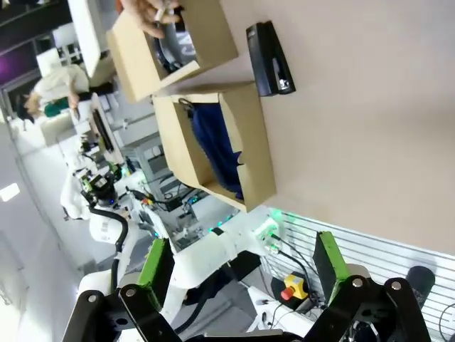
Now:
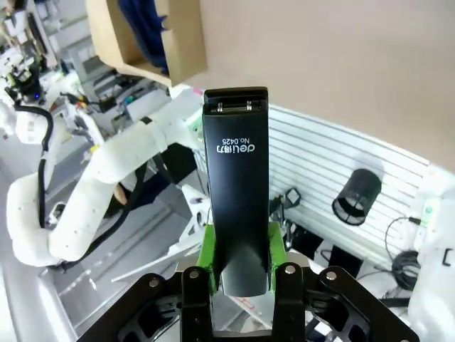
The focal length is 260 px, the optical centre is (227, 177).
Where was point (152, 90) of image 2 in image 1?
hidden
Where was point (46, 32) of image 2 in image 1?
[111, 128]
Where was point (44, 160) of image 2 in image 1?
[118, 260]
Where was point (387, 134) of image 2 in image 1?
[433, 244]
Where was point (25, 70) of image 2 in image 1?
[101, 177]
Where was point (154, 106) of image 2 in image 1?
[219, 206]
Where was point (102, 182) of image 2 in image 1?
[177, 287]
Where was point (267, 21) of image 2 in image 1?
[328, 156]
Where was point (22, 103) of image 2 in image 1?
[97, 206]
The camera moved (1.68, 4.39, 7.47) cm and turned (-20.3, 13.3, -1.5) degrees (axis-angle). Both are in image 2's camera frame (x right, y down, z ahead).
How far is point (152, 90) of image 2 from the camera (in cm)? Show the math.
Same point in image 1: hidden, so can't triangulate
Depth ≈ 230.1 cm
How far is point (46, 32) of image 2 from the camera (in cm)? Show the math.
Same point in image 1: (111, 128)
Lens distortion: too large to triangulate
Depth ≈ 140.8 cm
